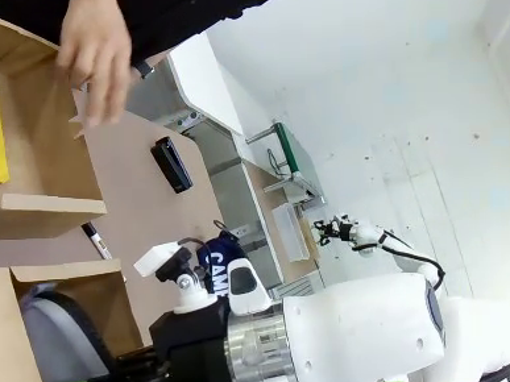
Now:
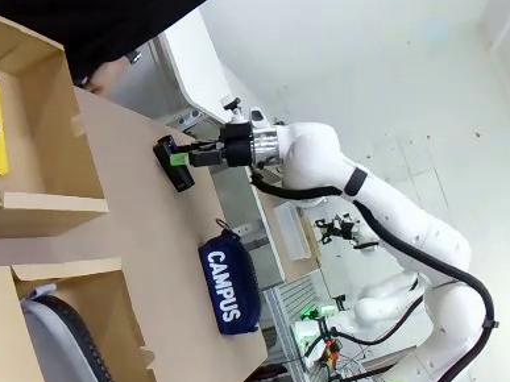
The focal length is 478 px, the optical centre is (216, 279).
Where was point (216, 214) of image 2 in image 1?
[214, 215]
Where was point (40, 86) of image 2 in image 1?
[38, 87]
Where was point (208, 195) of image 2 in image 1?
[207, 197]
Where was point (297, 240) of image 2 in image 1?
[295, 241]
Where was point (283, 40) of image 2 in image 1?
[282, 41]
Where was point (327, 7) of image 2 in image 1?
[325, 8]
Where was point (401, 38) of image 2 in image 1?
[399, 40]
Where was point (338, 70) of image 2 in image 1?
[336, 72]
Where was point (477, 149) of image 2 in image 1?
[476, 150]
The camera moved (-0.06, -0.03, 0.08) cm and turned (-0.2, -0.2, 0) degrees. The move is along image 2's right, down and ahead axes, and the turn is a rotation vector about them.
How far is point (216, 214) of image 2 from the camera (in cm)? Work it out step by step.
In image 1: (214, 215)
Lens distortion: small
Without the rotation = (214, 215) rotated by (0.2, 0.2, 0) degrees = (216, 213)
Disparity in y = 213 - 214 = -1 px, too small to triangulate
Depth by eye ≈ 118.8 cm
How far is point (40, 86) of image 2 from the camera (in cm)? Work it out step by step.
In image 1: (38, 87)
Lens distortion: too large to triangulate
Depth by eye ≈ 57.2 cm
